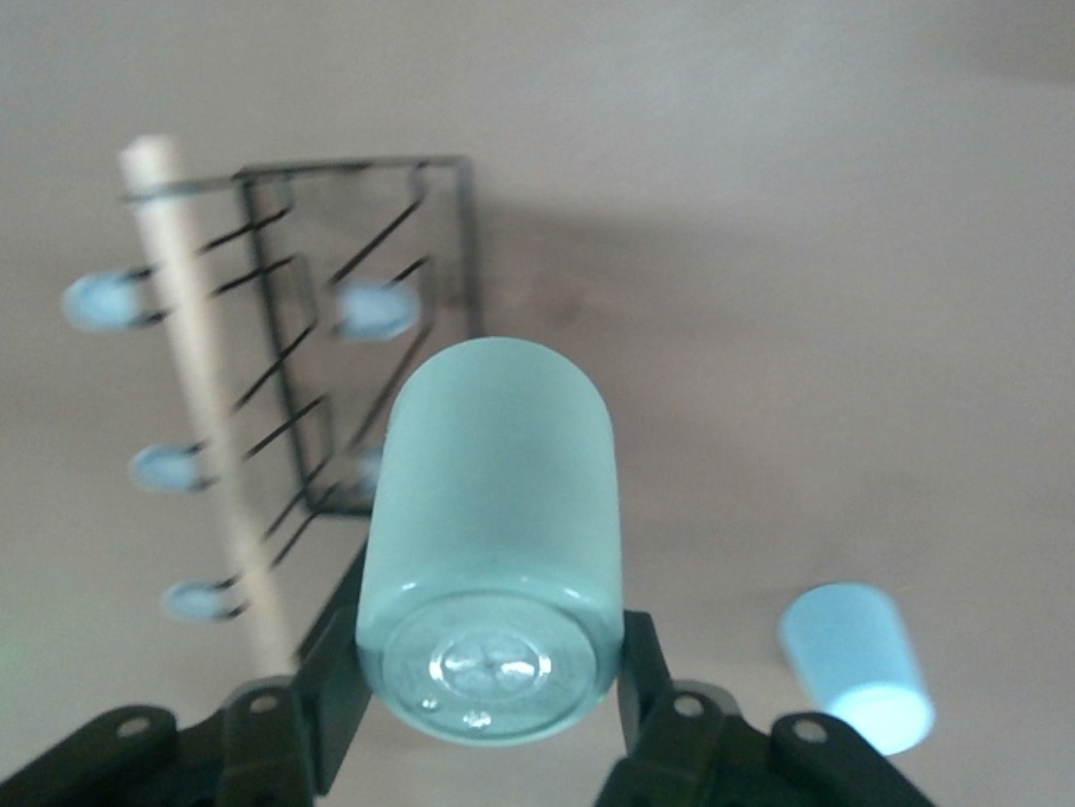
1. Edge to edge, how wide is the light blue cup at (857, 666), in centimetres? Return JSON.
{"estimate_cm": 7.2}
2. Which is the closer of the two, the green cup at (491, 505) or the light blue cup at (857, 666)? Return JSON.
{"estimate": "green cup"}
